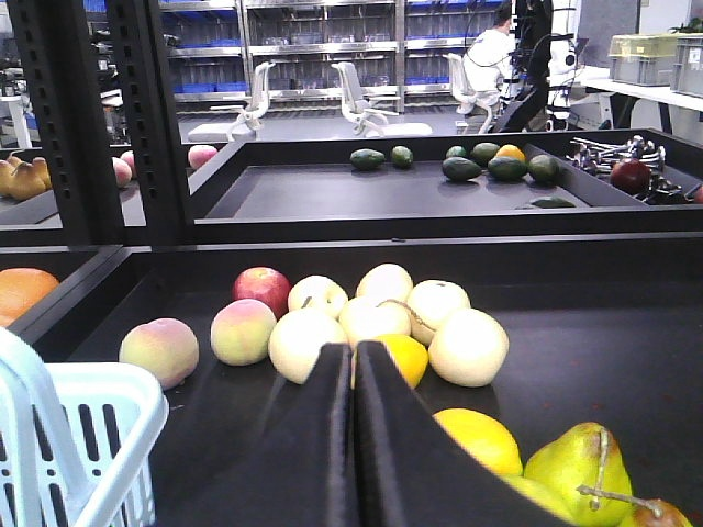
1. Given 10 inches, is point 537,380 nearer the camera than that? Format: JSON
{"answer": false}
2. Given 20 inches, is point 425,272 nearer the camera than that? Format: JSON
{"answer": false}
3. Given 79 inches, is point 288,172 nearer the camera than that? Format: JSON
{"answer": true}
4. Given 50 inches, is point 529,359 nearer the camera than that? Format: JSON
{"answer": true}
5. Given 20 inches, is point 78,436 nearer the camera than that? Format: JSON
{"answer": true}
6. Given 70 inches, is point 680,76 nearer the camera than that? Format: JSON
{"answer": false}
